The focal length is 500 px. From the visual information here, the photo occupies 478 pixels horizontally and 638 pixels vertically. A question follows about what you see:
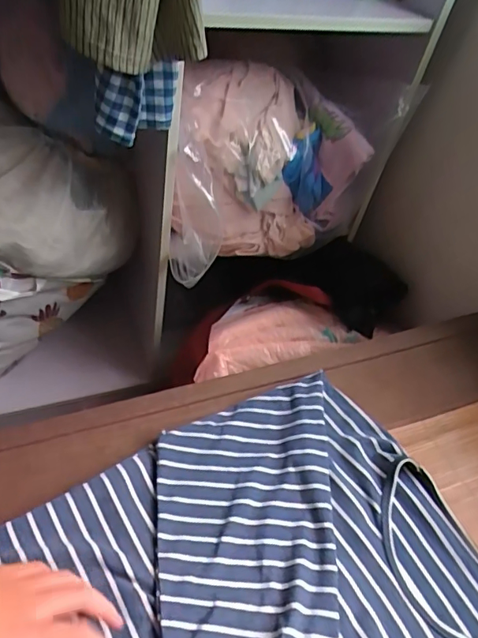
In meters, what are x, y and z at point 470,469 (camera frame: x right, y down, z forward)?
(0.258, 0.167, 0.553)

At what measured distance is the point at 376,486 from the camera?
1.730ft

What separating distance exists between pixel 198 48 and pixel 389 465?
510 mm

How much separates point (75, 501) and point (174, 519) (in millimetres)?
97

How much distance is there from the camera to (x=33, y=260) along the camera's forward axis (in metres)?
0.813

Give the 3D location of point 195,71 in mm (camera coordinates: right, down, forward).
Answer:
(-64, -361, 727)

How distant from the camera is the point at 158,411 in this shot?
579 millimetres

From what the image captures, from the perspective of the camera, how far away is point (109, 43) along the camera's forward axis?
0.575m

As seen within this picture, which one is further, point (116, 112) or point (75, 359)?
point (75, 359)

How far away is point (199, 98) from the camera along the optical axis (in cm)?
73.3

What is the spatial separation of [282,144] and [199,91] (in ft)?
0.495

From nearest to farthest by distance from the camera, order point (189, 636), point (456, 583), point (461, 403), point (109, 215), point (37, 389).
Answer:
point (189, 636)
point (456, 583)
point (461, 403)
point (109, 215)
point (37, 389)

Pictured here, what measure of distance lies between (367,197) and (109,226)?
0.457 metres

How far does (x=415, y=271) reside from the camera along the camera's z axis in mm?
869

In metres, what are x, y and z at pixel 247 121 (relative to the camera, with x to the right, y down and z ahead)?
(0.013, -0.305, 0.767)

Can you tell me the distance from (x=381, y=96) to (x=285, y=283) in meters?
0.357

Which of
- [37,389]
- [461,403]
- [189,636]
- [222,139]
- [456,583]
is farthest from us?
[37,389]

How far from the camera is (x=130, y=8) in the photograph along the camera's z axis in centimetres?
53.3

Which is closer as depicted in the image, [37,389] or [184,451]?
[184,451]

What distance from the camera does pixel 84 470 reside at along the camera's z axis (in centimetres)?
52.1

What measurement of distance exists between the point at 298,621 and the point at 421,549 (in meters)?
0.150

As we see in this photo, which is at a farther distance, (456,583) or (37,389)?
(37,389)

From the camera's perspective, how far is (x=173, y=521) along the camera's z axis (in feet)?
1.563
